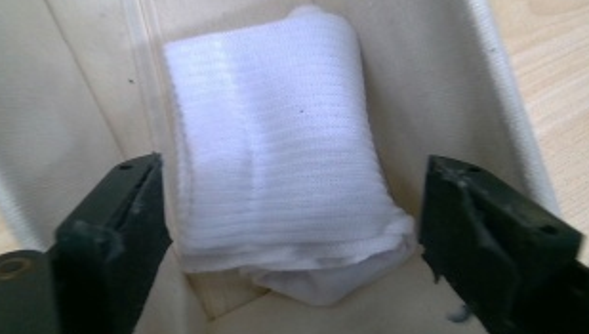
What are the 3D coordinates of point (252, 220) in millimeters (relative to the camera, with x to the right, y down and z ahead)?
(-12, 16, 120)

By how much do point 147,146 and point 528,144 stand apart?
0.136 meters

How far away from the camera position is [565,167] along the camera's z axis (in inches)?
8.36

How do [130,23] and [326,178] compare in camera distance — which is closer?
[326,178]

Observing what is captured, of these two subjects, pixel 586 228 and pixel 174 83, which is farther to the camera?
pixel 586 228

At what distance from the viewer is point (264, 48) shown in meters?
0.127

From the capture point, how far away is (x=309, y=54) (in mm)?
127

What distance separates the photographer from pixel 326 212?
116 mm

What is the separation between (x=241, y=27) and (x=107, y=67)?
5.8 cm

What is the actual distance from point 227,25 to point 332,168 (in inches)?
3.38

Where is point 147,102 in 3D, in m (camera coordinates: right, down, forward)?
(-0.062, -0.027, 0.168)

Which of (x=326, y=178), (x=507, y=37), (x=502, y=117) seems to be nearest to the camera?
(x=502, y=117)

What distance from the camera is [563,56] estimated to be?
0.676ft

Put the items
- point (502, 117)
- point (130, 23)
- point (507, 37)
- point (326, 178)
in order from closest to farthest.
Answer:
1. point (502, 117)
2. point (326, 178)
3. point (130, 23)
4. point (507, 37)

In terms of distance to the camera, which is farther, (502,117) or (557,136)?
(557,136)

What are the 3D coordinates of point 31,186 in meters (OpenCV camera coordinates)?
(-0.048, 0.004, 0.072)

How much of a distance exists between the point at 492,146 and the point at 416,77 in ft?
0.134

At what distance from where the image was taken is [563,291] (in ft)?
0.237

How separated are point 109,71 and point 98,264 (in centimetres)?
12.4

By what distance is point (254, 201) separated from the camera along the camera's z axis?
0.406ft

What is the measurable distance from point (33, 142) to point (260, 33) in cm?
7.3

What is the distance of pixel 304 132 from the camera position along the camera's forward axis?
0.406ft

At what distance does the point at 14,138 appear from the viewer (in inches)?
3.40
